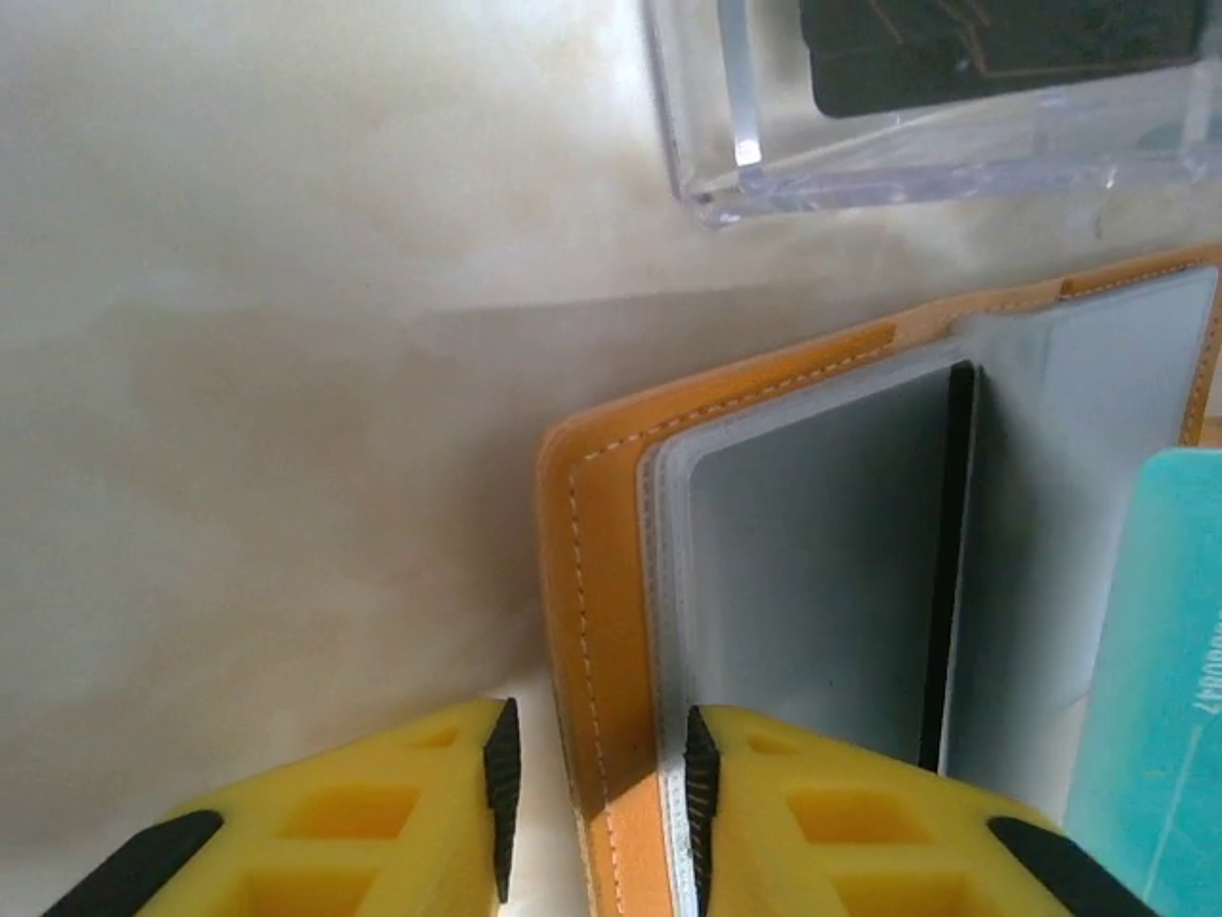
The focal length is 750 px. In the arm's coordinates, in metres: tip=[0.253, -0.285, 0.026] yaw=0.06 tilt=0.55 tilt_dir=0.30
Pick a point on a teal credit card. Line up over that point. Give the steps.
Teal credit card: at (1156, 669)
Spot straight below the gripper: (604, 739)
Offset right in the picture ≈ 0.060 m
Offset up in the picture ≈ 0.009 m
Picture right, in the arm's axes = (cos(yaw), sin(yaw)) = (cos(0.06), sin(0.06)) = (0.998, 0.060)
Picture up, in the arm's axes = (-sin(yaw), cos(yaw)) = (-0.060, 0.998)
Move = offset right × picture right + offset up × picture up = 0.060 × (0.998, 0.060) + 0.009 × (-0.060, 0.998) = (0.059, 0.013) m
New position = tip + move = (0.253, -0.285) + (0.059, 0.013) = (0.312, -0.272) m
Distance to move = √(0.059² + 0.013²) = 0.060 m
Lined up before moving (within 0.02 m)? 0.060 ≥ 0.02, so no
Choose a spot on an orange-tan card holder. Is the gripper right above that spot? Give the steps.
Orange-tan card holder: at (573, 574)
Spot straight below the gripper: (604, 739)
Offset right in the picture ≈ -0.005 m
Offset up in the picture ≈ 0.025 m
Picture right, in the arm's axes = (cos(yaw), sin(yaw)) = (cos(0.06), sin(0.06)) = (0.998, 0.060)
Picture up, in the arm's axes = (-sin(yaw), cos(yaw)) = (-0.060, 0.998)
Move = offset right × picture right + offset up × picture up = -0.005 × (0.998, 0.060) + 0.025 × (-0.060, 0.998) = (-0.006, 0.025) m
New position = tip + move = (0.253, -0.285) + (-0.006, 0.025) = (0.247, -0.260) m
Distance to move = √((-0.006)² + 0.025²) = 0.026 m
Lined up (within 0.02 m)? 0.026 ≥ 0.02, so no
